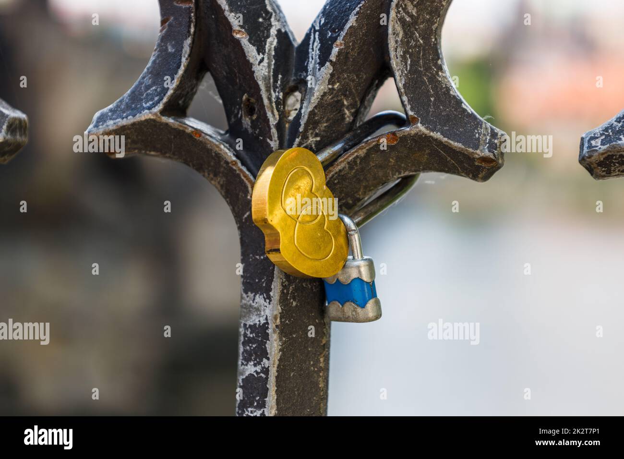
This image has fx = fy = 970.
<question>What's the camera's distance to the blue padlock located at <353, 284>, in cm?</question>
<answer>42.4 cm.</answer>
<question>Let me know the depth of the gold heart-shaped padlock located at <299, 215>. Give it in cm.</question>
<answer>41.0 cm.</answer>
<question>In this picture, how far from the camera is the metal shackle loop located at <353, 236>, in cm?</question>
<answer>42.9 cm.</answer>
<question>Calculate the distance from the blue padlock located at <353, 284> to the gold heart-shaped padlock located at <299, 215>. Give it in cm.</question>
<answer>4.1 cm.</answer>
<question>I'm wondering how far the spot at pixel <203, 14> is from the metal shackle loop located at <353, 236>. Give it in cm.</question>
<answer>12.6 cm.</answer>
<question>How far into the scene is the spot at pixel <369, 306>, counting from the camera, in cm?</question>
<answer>42.2 cm.</answer>
